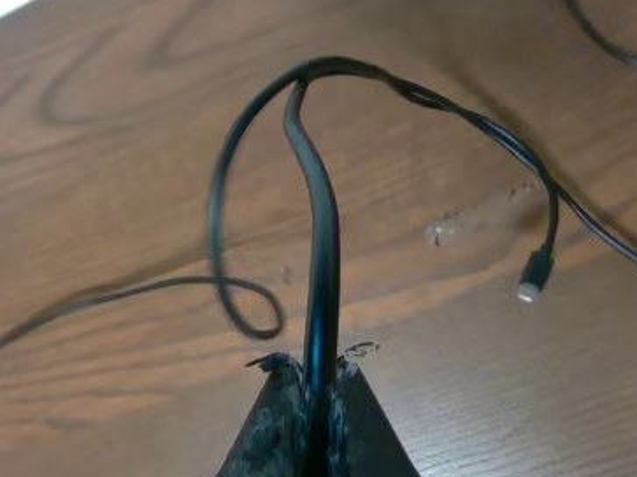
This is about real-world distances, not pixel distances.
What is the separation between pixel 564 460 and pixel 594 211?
0.477ft

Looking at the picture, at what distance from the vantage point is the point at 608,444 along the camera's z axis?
32.9cm

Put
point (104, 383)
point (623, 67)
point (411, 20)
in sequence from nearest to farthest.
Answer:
point (623, 67) → point (411, 20) → point (104, 383)

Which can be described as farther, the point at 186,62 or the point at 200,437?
the point at 186,62

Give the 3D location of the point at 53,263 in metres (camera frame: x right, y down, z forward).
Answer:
(-0.206, 0.019, 0.437)

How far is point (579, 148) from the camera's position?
34.7cm

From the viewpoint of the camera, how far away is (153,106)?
428 mm

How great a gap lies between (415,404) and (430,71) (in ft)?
0.70

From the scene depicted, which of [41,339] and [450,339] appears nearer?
[450,339]

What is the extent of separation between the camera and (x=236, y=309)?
0.39 metres

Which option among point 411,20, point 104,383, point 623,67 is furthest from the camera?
point 104,383

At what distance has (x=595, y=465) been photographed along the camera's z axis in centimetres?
33.0

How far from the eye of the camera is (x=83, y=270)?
429 mm

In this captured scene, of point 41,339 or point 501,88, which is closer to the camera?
point 501,88

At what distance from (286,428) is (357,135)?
0.33 meters

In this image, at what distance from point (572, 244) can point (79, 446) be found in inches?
14.32

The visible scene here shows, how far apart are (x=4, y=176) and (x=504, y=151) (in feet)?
1.27

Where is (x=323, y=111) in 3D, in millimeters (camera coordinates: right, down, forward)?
(3, -89, 393)

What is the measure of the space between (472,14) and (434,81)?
0.168ft

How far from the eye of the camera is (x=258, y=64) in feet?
1.34

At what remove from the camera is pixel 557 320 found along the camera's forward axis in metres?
0.34

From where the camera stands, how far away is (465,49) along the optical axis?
1.218 ft

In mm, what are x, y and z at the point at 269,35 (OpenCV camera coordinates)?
(-36, -149, 409)
